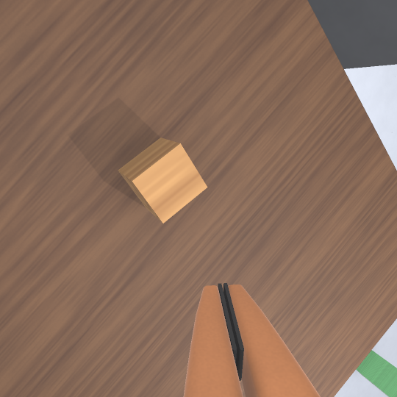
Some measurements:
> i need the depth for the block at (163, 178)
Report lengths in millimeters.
about 190 millimeters
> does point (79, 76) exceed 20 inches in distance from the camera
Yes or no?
no
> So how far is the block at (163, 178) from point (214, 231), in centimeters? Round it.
about 8 centimeters
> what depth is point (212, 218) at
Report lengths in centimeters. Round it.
about 25 centimeters
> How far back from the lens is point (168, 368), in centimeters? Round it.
about 27 centimeters
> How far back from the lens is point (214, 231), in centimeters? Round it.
about 25 centimeters
